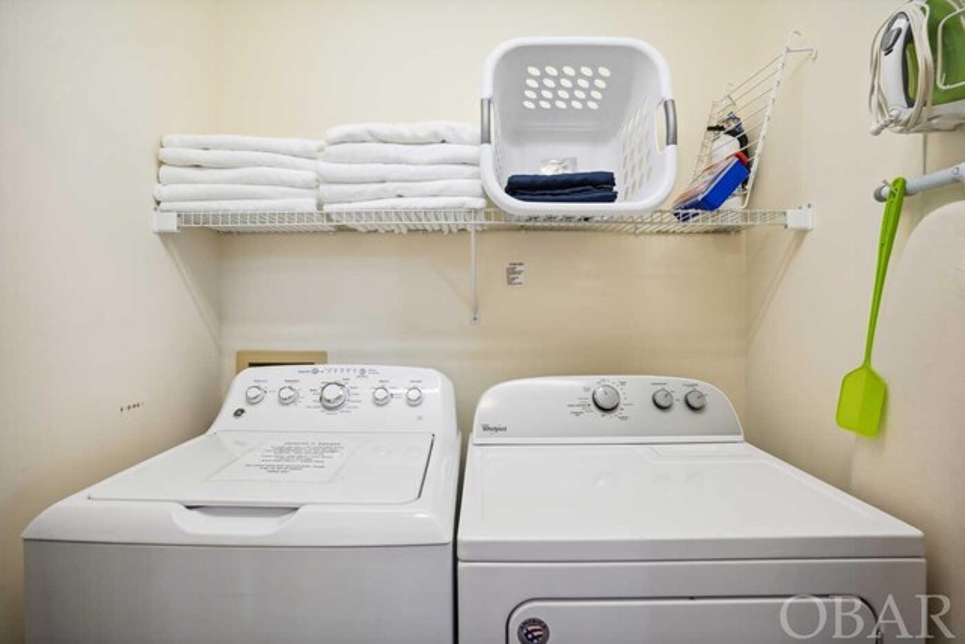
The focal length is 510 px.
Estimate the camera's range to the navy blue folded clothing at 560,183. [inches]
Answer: Roughly 41.8 in.
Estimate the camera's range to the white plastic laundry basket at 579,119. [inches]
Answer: Roughly 48.7 in.
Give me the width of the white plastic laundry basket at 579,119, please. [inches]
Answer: Around 17.8 in across.
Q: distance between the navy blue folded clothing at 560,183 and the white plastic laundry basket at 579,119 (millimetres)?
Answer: Approximately 280 mm.
